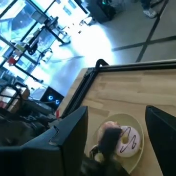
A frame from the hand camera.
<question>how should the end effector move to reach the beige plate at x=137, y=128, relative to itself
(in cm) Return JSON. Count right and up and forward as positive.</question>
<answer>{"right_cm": 8.0, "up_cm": -20.6, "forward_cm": 27.8}</answer>
